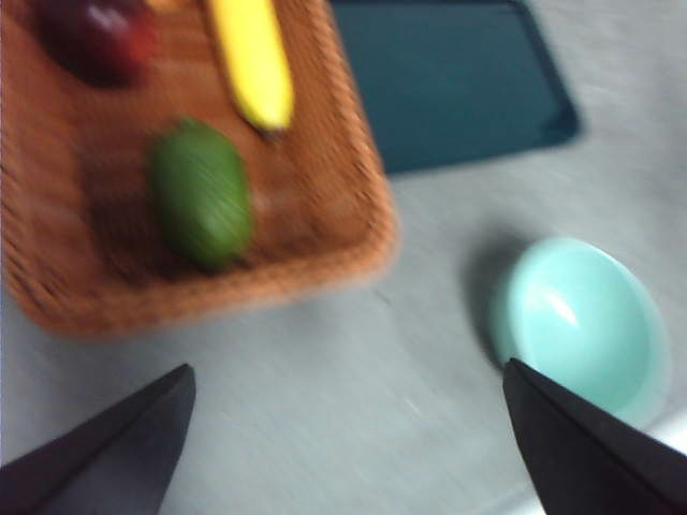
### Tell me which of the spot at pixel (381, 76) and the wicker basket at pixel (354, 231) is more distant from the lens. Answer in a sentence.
The spot at pixel (381, 76) is the more distant one.

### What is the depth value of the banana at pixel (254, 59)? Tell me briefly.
About 311 millimeters from the camera.

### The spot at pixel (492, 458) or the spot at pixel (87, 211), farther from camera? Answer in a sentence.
The spot at pixel (492, 458) sits farther back.

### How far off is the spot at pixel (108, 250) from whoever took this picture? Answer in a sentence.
The depth is 286 millimeters.

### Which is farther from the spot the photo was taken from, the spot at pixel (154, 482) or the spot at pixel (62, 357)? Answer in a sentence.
The spot at pixel (62, 357) is more distant.

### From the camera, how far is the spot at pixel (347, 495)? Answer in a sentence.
Its depth is about 294 millimeters.

